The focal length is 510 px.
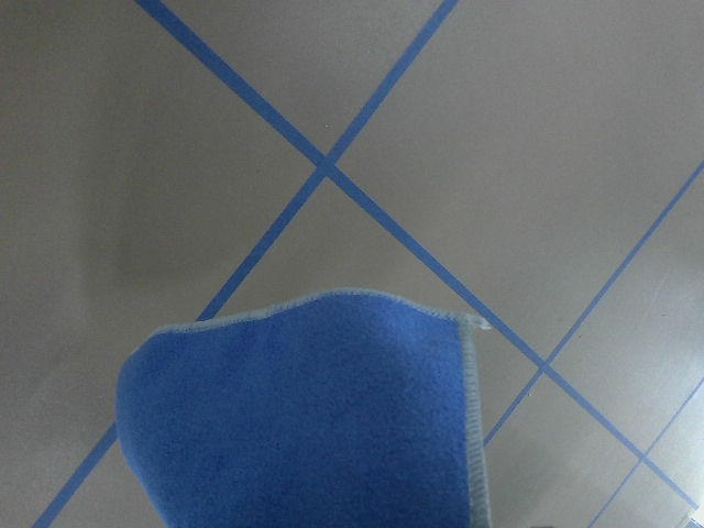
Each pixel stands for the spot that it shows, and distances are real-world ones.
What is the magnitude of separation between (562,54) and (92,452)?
0.505 meters

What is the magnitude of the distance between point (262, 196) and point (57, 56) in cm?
14.6

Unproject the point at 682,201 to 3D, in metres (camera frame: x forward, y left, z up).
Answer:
(0.629, -0.407, 0.080)

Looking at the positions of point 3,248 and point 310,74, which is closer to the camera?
point 3,248

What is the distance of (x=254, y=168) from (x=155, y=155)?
2.59 inches

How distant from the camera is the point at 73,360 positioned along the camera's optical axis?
1.140ft

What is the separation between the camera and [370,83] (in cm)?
37.6

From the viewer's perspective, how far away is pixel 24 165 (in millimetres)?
294

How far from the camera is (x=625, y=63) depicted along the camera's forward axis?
493 millimetres

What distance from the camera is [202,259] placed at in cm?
36.5

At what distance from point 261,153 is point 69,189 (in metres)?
0.122

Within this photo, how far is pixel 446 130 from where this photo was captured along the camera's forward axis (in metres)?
0.424

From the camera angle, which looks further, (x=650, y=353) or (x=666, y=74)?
(x=650, y=353)

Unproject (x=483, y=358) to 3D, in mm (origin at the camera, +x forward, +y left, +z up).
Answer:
(556, -142, -99)

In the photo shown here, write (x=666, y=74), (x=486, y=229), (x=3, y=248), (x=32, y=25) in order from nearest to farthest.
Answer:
(x=32, y=25) → (x=3, y=248) → (x=486, y=229) → (x=666, y=74)

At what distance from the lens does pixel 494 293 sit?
525mm

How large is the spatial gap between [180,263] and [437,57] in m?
0.247

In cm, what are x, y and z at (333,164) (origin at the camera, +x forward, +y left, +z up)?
(38.7, 1.4, 7.8)

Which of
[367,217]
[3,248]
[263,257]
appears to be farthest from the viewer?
[367,217]

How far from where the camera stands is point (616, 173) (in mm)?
548

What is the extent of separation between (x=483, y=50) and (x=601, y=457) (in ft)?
2.130

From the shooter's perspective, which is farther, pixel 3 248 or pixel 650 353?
pixel 650 353

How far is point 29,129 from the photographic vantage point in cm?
28.8
